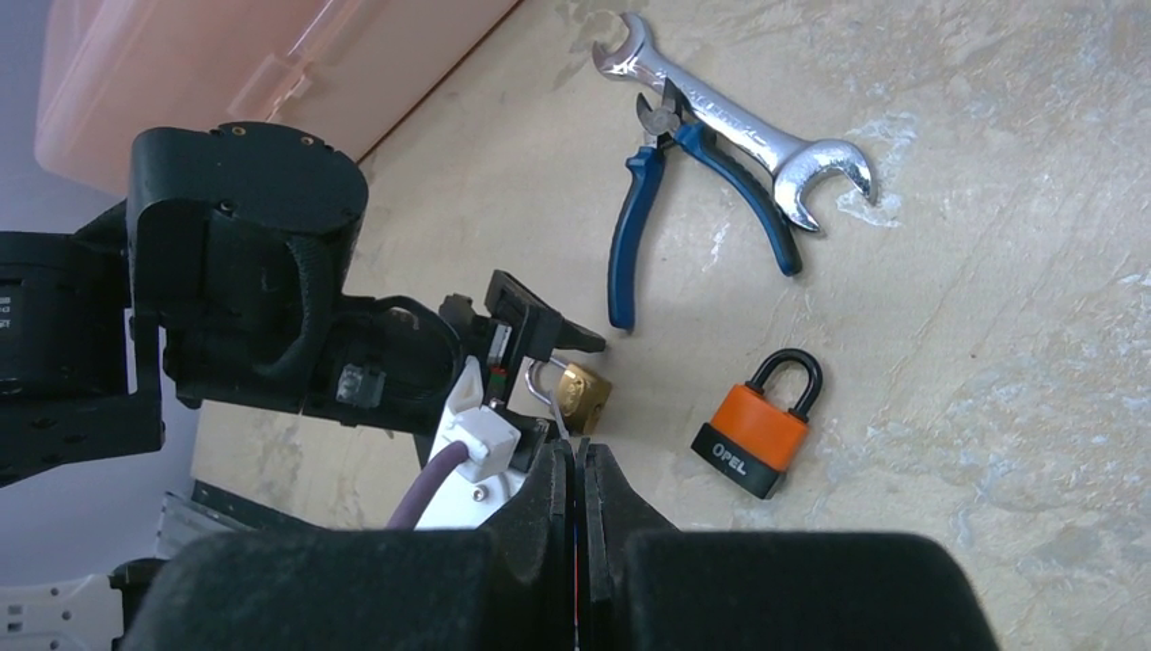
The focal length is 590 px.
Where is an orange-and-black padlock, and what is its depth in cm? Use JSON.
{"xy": [749, 441], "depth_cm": 28.8}
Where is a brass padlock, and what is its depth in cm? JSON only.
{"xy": [581, 392], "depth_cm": 36.0}
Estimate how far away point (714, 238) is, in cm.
34.1
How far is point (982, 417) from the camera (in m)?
0.252
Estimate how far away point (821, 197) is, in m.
0.306
